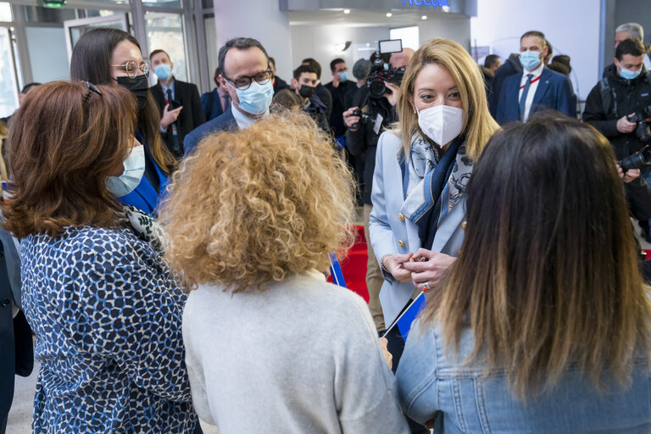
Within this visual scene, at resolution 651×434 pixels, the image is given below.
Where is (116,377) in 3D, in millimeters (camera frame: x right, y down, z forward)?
(-485, 373, 1271)

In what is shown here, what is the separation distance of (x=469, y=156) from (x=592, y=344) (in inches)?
38.6

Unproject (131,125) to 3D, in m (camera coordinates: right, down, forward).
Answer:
(-0.49, -0.23, 1.39)

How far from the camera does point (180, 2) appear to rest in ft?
31.8

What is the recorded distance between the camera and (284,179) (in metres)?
1.02

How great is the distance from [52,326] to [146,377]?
240 mm

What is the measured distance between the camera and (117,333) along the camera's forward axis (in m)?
1.20

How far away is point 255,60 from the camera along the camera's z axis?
8.34 feet

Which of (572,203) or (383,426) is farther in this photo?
(383,426)

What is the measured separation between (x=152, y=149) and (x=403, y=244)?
1.04 m

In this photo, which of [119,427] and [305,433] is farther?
[119,427]

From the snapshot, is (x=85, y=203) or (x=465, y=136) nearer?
(x=85, y=203)

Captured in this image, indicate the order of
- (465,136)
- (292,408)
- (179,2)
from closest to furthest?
(292,408)
(465,136)
(179,2)

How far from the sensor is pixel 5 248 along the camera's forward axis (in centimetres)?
199

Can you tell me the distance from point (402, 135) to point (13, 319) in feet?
5.19

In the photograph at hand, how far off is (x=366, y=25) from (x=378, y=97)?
9.14 metres

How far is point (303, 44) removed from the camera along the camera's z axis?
11.0 m

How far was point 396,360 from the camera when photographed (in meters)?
1.88

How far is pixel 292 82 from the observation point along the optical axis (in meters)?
6.66

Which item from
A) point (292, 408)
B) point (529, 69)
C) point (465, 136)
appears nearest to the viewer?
point (292, 408)

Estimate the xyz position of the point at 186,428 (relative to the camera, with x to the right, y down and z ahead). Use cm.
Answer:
(-37, 56, 144)

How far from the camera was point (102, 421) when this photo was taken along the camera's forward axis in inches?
49.9

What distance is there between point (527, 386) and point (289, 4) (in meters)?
8.94
